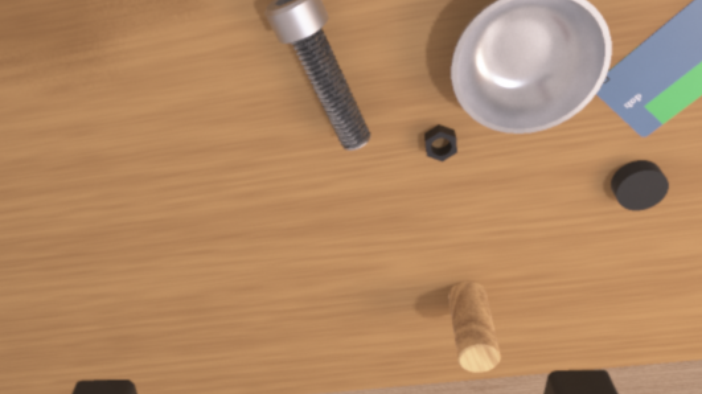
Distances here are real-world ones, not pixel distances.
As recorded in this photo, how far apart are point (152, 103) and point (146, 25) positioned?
0.051m

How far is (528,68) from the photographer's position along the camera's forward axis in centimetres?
37.7

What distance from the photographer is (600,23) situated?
1.104ft

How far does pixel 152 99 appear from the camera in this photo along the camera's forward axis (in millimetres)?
396

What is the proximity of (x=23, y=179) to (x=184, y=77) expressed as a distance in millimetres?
147

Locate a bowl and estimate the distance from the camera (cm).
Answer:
[530, 60], 37.5 cm

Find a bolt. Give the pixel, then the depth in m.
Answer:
[319, 60], 0.353 m

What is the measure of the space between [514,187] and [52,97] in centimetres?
30.6

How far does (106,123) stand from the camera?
407 millimetres

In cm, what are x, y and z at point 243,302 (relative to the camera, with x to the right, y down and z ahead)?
(-8.5, 8.3, 49.9)

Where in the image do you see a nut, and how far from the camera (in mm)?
[442, 151], 410 mm

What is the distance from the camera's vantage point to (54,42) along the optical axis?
14.76 inches

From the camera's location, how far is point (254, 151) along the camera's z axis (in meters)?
0.418

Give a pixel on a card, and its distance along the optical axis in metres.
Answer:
[678, 60], 0.377 metres

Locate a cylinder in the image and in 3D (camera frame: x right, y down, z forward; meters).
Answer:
[473,327], at (0.085, 0.090, 0.444)

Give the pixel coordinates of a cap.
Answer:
(639,185)

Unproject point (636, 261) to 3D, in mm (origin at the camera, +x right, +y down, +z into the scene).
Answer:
(205, 46, 468)

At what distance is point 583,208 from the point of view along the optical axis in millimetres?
441

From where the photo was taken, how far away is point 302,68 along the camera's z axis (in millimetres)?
383
